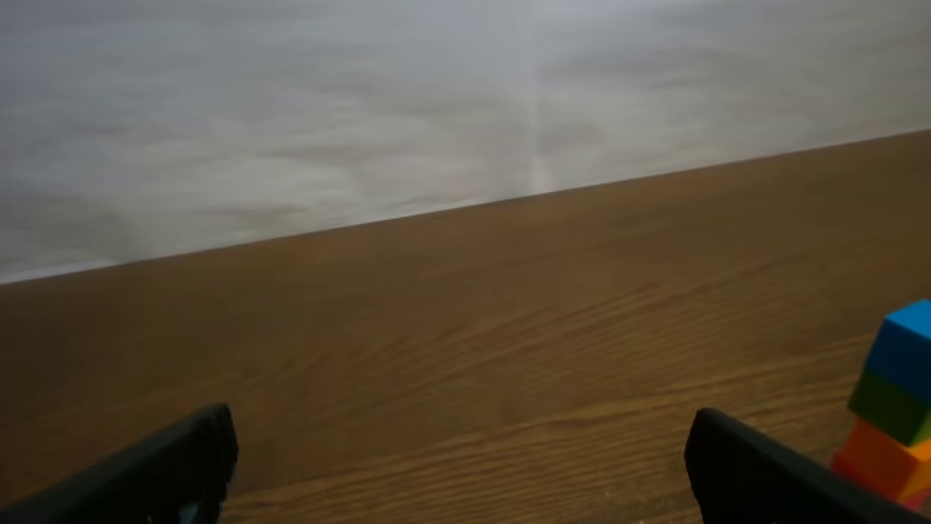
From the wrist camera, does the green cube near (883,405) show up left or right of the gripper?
right
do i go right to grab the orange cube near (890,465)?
yes
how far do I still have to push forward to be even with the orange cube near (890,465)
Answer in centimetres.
10.0 cm
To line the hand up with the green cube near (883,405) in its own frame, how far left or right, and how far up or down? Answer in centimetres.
right by 19.3 cm, down by 8.2 cm
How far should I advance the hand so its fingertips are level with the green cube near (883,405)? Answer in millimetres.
107 mm
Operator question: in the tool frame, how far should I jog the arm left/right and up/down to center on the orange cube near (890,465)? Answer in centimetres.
right by 20.2 cm, down by 11.2 cm
